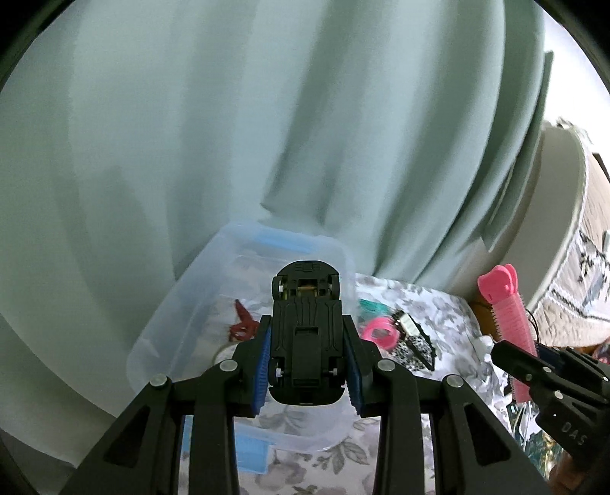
Looking at this photo, what's the depth of the surface at 354,430?
Approx. 0.270 m

how far away is the surface at 354,430 from the surface at 187,109
Approx. 0.533 m

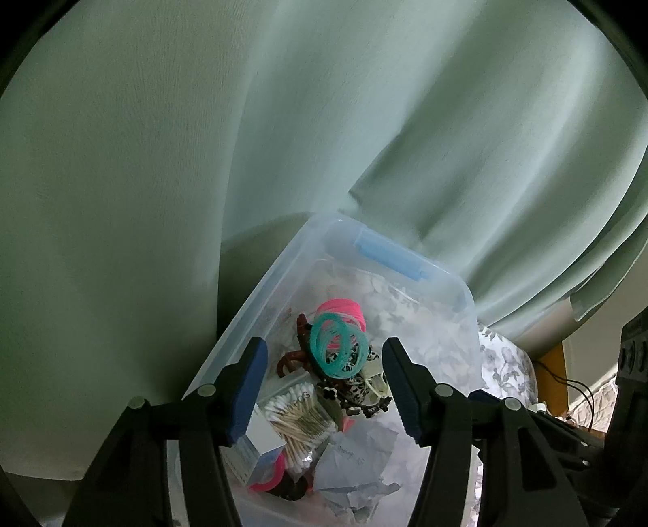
Looking at this photo, what's the depth of the surface at 173,135?
Approx. 0.126 m

how far away is the surface at 173,135 from the surface at 493,358
Approx. 0.623 m

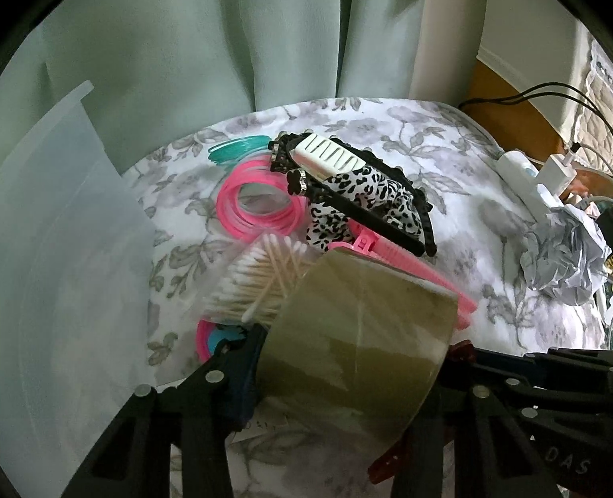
Looking at this photo, what's the depth of the surface at 498,185?
Approx. 0.209 m

how far away is the surface at 498,185 from the surface at 417,137
Approx. 0.113 m

